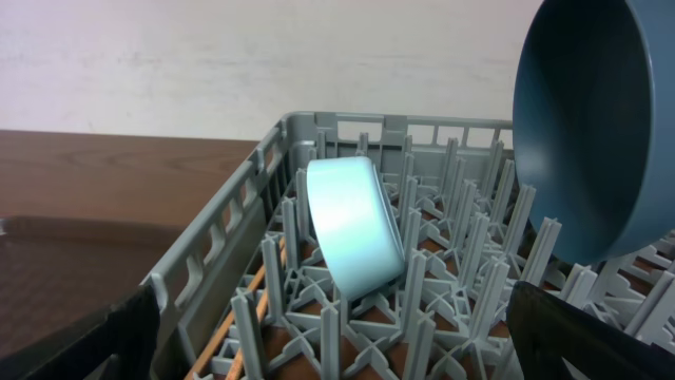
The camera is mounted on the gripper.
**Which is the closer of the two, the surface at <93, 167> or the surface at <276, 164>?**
surface at <276, 164>

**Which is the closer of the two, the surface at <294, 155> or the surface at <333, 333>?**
surface at <333, 333>

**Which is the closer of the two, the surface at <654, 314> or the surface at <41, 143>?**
surface at <654, 314>

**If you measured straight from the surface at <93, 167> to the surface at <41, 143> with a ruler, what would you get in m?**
0.180

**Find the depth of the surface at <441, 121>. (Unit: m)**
0.440

